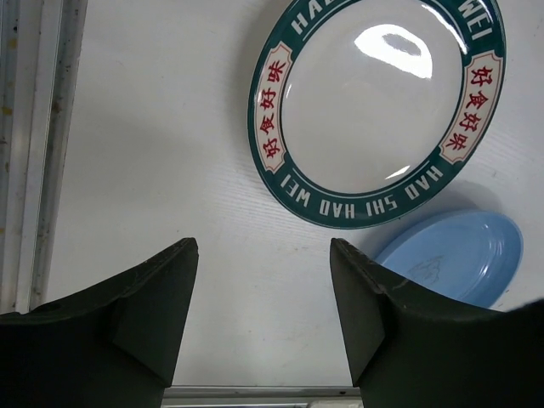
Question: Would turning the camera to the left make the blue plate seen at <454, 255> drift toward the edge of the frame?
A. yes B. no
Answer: A

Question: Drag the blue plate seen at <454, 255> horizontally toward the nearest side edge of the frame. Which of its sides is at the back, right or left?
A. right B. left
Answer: B

